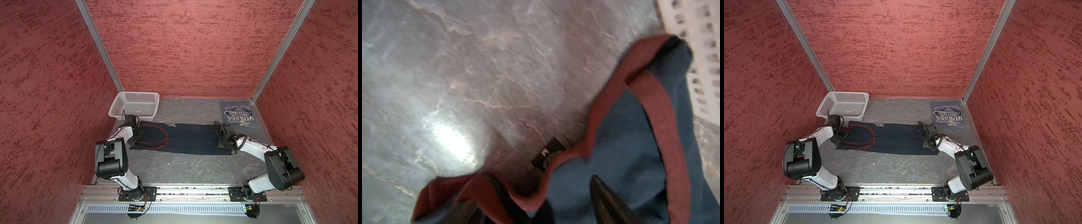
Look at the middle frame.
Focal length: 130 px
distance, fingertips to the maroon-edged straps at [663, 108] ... 11.7 centimetres
